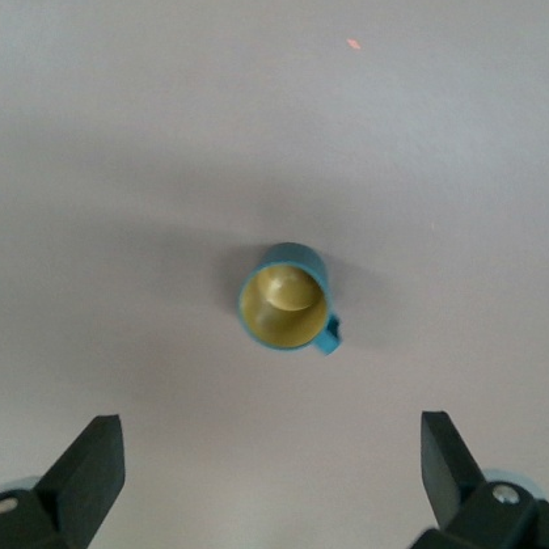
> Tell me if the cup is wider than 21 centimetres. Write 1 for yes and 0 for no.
0
